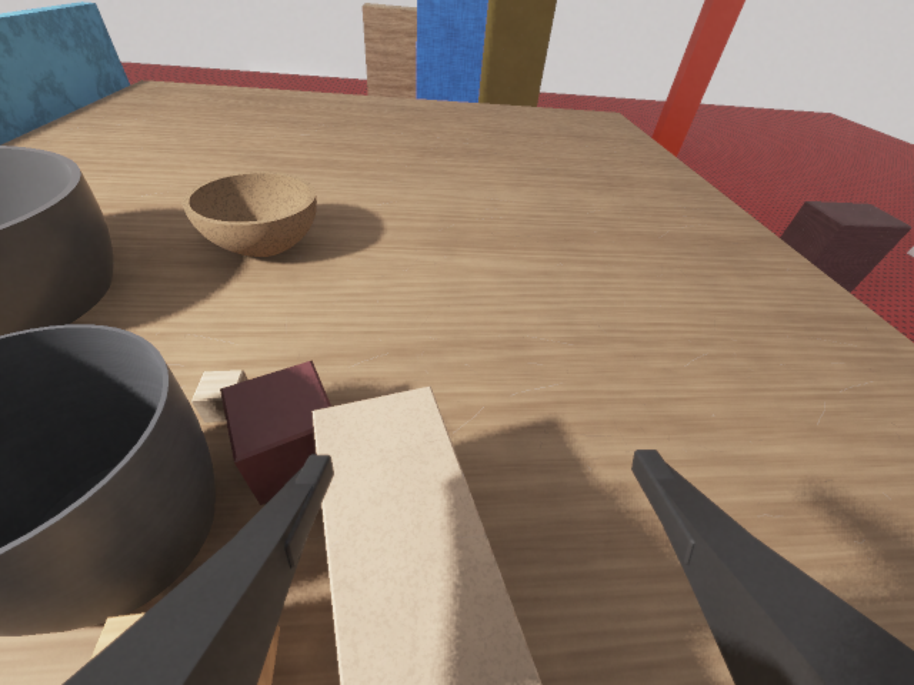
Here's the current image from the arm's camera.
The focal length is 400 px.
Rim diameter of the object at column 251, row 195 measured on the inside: 8.9 cm
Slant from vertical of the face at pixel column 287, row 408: 90°
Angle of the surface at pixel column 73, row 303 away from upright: 21°
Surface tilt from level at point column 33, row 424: 84°
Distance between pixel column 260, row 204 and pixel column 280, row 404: 25.8 cm
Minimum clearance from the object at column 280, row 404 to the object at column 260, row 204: 14.6 cm
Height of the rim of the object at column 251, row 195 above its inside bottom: 4.3 cm
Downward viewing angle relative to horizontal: 44°
